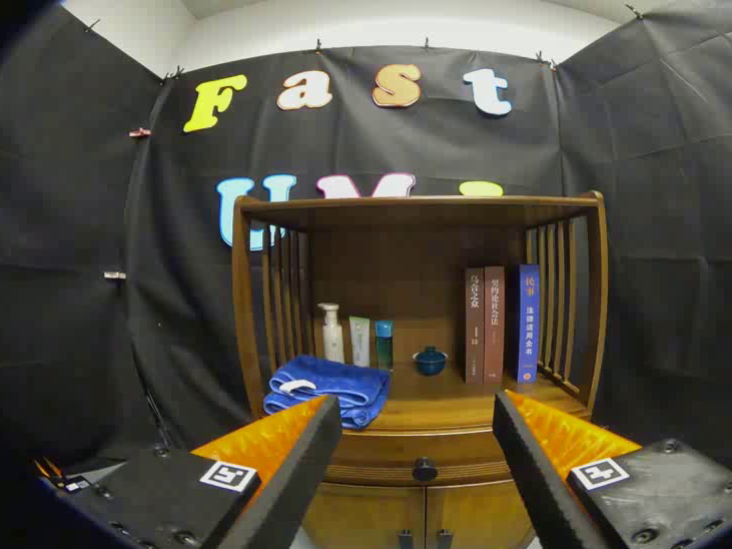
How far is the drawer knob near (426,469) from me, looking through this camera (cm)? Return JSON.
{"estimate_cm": 38.3}
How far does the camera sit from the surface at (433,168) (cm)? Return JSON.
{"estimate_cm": 113.5}
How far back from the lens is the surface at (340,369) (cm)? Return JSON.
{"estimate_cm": 56.5}
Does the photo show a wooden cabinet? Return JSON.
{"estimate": true}
